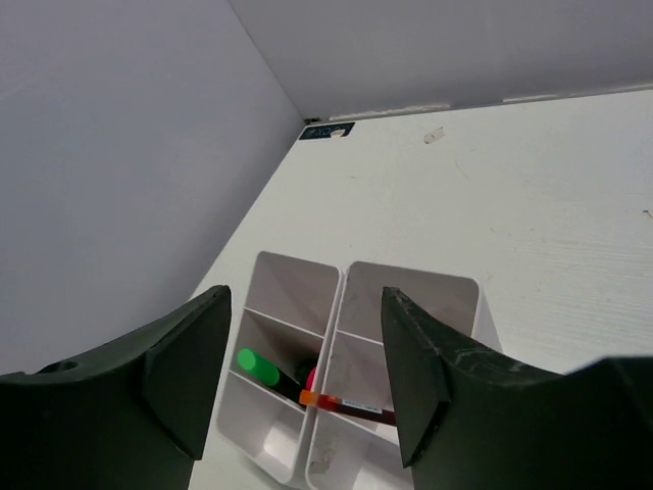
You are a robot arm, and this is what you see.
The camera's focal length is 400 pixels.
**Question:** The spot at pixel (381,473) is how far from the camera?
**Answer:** The spot at pixel (381,473) sits about 31.7 centimeters away.

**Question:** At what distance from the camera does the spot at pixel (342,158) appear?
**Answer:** The camera is 61.2 centimeters from the spot at pixel (342,158).

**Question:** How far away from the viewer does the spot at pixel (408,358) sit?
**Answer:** Roughly 10.2 centimeters from the viewpoint.

